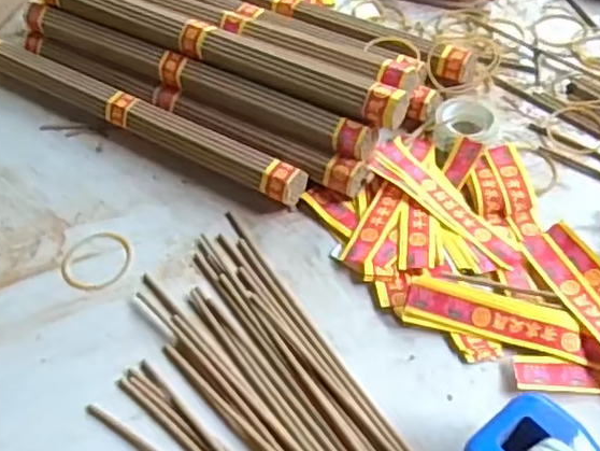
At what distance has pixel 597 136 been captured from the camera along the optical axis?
0.48 m

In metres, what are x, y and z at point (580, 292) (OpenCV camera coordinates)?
(0.164, 0.039, 0.396)

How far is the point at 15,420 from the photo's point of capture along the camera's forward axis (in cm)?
37.9

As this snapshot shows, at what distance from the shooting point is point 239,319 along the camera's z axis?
407 mm

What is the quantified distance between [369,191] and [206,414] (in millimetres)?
183

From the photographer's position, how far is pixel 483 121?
1.590 ft

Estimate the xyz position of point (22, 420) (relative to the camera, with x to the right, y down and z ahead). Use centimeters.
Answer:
(-15.4, 10.8, 37.8)

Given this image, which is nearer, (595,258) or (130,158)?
(595,258)

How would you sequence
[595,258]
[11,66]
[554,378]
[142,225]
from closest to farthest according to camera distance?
[554,378], [595,258], [142,225], [11,66]

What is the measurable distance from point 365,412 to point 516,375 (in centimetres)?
8.5

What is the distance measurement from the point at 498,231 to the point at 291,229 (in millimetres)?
133

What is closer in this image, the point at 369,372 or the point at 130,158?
the point at 369,372

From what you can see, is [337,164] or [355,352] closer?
[355,352]

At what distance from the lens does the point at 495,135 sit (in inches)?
19.05

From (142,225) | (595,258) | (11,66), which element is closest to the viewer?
(595,258)

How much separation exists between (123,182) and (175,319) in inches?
5.00

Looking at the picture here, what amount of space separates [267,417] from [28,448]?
5.10 inches

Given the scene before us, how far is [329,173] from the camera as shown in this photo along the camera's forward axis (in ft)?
1.47

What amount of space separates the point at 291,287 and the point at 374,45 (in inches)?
8.54

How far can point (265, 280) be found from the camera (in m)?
0.42

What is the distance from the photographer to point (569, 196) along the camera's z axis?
0.45 m

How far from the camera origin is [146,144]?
499mm

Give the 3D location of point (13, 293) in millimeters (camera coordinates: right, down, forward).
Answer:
(-182, 43, 432)
